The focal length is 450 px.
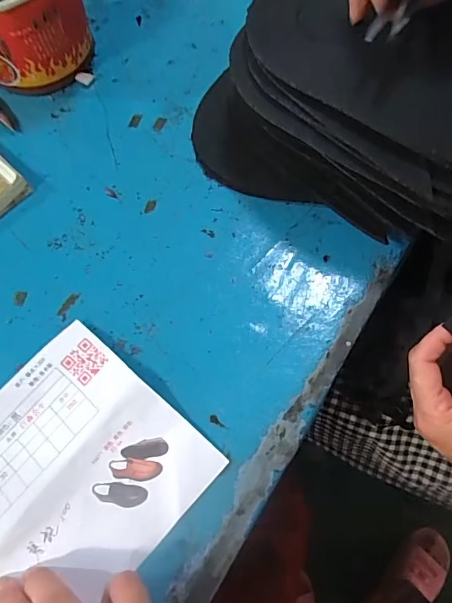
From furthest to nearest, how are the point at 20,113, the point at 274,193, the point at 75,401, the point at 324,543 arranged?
the point at 324,543 → the point at 20,113 → the point at 274,193 → the point at 75,401

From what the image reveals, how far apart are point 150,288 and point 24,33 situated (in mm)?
207

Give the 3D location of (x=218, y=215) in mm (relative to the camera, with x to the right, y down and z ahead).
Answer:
(-3, -64, 359)

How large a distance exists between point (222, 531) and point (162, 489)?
1.83 inches

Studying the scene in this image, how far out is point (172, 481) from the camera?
0.289m

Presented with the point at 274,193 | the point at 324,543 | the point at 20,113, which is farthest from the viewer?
the point at 324,543

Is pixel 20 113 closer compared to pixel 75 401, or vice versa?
pixel 75 401

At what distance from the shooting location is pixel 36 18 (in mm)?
356

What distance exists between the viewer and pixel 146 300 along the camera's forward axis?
1.111ft

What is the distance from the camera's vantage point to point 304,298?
1.082 ft

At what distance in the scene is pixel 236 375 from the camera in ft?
1.028

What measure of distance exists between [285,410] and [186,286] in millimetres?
116

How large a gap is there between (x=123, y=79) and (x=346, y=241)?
24.2 centimetres

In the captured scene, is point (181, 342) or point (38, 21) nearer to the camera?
point (181, 342)

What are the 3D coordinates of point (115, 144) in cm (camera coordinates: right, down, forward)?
(-8.7, -12.5, 39.2)

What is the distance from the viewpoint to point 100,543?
0.923 ft

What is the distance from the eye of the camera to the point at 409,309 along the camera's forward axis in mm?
352

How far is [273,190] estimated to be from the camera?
1.162ft

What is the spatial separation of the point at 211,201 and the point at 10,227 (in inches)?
6.10

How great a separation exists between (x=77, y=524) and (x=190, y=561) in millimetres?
75

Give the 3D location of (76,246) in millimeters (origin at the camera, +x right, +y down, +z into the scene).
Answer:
(-110, -39, 361)

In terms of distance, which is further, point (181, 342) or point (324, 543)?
point (324, 543)

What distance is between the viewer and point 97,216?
0.369 metres
